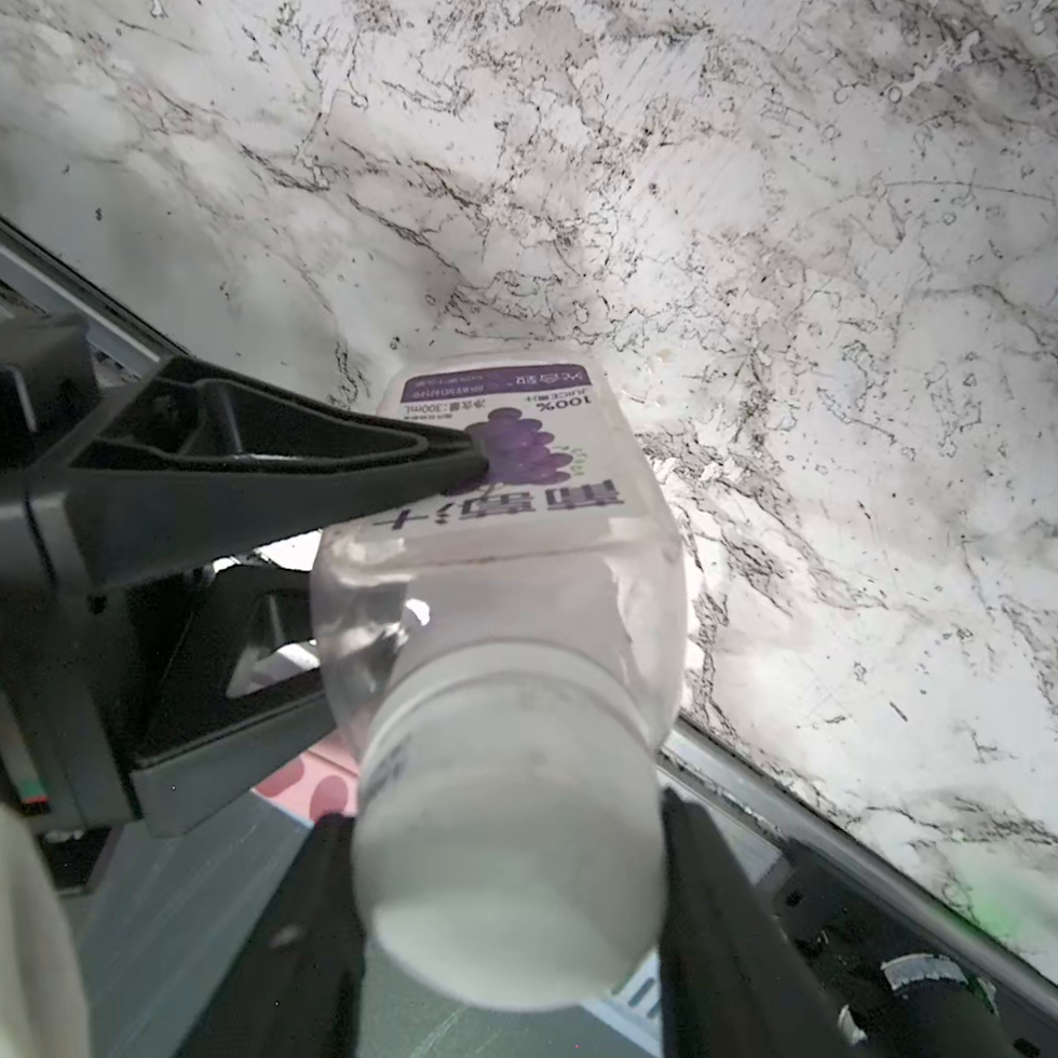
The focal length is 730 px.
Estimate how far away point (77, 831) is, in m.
0.15
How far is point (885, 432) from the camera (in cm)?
29.4
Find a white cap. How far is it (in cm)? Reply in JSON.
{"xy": [509, 829], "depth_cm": 8.0}
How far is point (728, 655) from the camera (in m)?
0.31
